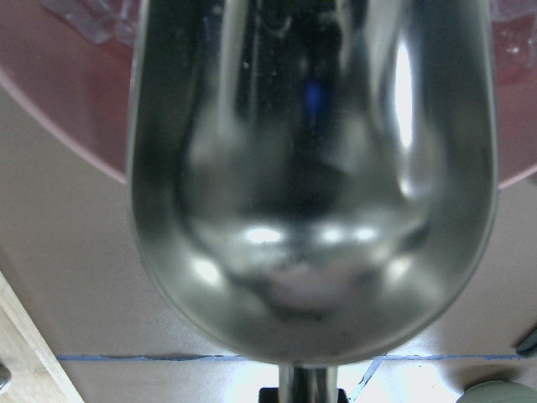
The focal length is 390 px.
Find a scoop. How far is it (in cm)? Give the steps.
Location: (314, 167)
Opposite edges: (131, 196), (495, 196)
Size in pixels = 495 - 131 = 364 px
True size ≈ 9.1 cm
Distance from the camera = focal length · true size / size in pixels = 390 · 9.1 / 364 = 9.8 cm
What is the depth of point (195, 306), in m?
0.093
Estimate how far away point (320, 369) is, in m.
0.100
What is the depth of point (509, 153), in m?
0.134
